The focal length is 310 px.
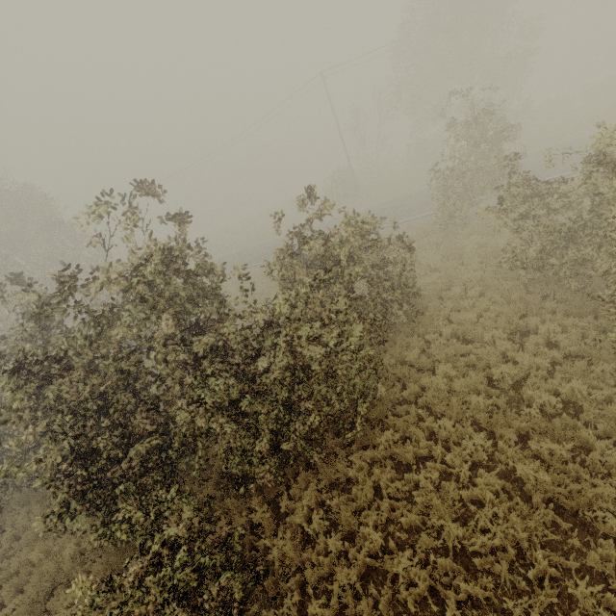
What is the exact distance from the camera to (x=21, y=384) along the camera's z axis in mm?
6082

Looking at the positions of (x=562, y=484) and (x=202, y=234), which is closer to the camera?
(x=562, y=484)

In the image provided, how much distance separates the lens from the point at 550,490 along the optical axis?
18.1 ft

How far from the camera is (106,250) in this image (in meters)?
7.17

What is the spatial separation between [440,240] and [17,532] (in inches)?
811

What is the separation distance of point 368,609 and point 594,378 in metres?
6.64

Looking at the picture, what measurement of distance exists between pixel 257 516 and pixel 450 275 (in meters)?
10.9

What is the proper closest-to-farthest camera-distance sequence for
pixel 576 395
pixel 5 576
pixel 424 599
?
pixel 424 599
pixel 576 395
pixel 5 576

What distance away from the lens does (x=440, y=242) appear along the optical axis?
53.4ft

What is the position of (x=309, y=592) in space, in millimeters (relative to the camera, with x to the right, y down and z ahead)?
(27, 5270, 5707)

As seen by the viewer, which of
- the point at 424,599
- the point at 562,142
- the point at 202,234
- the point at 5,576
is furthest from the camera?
the point at 202,234

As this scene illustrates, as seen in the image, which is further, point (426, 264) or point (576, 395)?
point (426, 264)

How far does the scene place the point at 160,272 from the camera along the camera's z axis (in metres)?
7.03

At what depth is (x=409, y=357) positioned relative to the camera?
952 centimetres

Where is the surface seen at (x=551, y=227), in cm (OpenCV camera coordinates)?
(706, -232, 891)

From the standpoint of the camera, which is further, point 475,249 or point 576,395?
point 475,249

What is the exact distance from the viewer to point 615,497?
5277mm

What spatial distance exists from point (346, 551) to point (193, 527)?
10.2 ft

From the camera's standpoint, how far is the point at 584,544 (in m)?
4.95

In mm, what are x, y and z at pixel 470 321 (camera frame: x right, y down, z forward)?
(5068, 436, 9625)

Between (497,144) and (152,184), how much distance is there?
52.4ft

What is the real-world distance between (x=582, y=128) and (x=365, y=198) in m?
17.0
